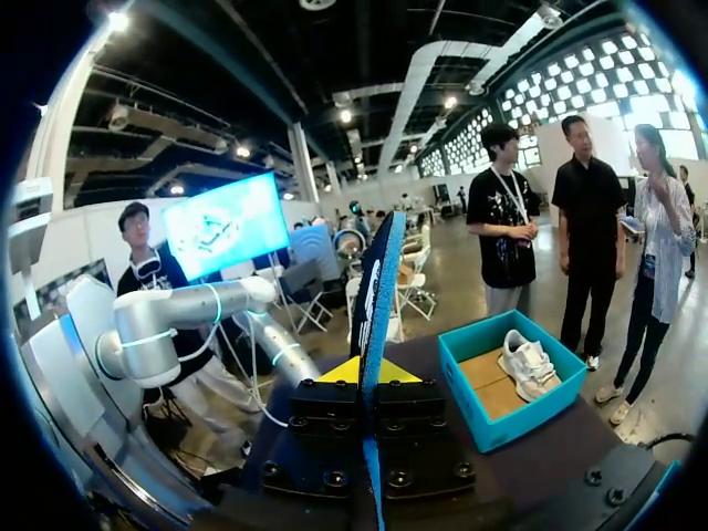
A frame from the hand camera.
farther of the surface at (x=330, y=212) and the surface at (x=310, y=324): The surface at (x=330, y=212).
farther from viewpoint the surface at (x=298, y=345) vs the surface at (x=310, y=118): The surface at (x=310, y=118).
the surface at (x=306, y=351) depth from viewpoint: 8.2 ft.
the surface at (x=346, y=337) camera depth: 8.6 ft.
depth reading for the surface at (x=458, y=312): 8.3 ft.
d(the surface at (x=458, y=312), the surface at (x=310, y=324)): 6.5 ft.
